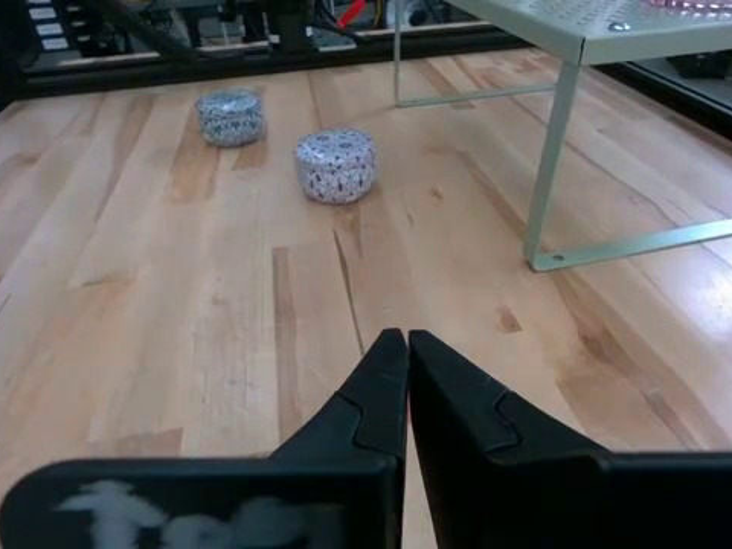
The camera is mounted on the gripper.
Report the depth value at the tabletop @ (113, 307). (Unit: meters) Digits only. 0.30
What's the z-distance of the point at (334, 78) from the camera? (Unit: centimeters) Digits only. 63
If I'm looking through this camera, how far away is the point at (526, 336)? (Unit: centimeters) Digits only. 26
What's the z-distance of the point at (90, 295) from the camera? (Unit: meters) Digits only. 0.31
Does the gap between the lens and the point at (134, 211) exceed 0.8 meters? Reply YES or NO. NO
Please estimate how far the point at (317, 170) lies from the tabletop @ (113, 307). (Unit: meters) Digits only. 0.16
